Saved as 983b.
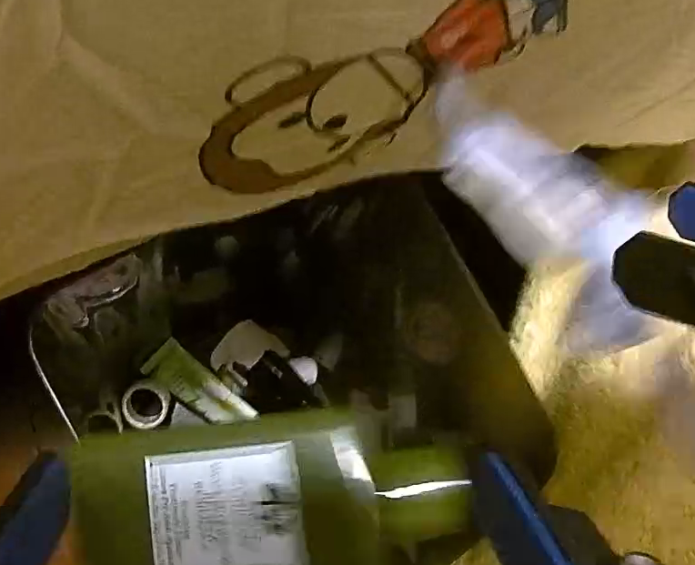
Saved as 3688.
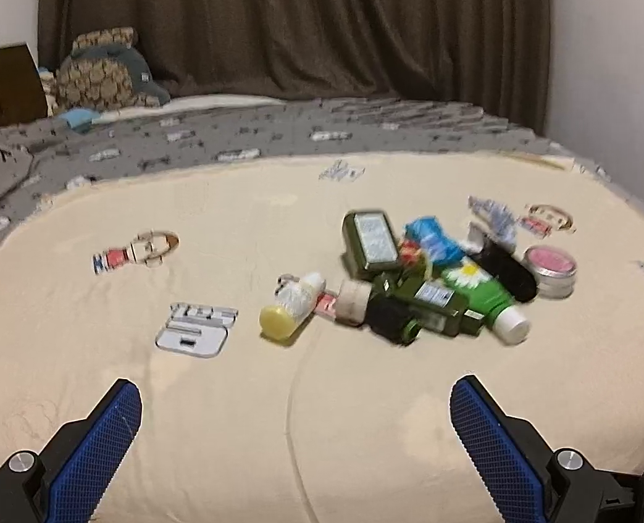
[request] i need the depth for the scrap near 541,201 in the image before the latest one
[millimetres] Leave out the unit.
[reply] 149
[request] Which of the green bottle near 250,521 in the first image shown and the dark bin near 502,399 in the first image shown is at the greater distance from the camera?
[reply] dark bin
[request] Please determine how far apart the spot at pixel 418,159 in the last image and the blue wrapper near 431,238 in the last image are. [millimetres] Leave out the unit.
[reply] 350
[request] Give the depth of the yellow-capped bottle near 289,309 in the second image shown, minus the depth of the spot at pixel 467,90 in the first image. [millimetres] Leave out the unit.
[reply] 127
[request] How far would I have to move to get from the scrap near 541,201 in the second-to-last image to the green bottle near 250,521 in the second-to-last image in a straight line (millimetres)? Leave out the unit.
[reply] 111
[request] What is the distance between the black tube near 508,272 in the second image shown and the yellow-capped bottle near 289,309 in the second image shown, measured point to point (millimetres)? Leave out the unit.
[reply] 227
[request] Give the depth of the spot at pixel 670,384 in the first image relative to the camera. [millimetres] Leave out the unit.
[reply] 242
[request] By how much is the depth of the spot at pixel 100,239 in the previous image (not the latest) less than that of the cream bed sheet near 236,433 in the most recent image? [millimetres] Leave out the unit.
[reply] 67
